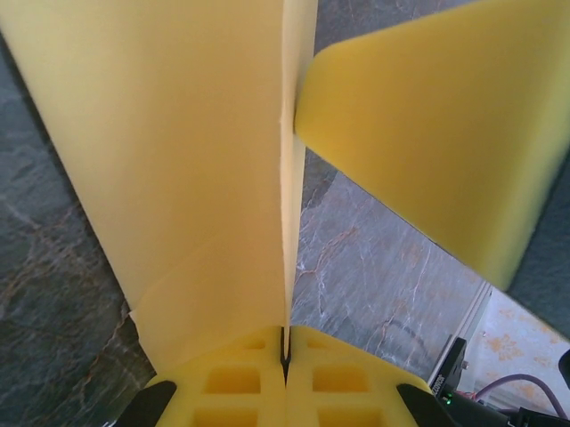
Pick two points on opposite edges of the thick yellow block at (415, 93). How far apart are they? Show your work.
Real size ~ 3.7 cm
Opposite edges: (319, 52), (564, 157)
Size in the image = sqrt((564 - 319)**2 + (157 - 52)**2) = 267 px
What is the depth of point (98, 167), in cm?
6.2
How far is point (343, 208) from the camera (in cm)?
13.8
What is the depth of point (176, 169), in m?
0.072
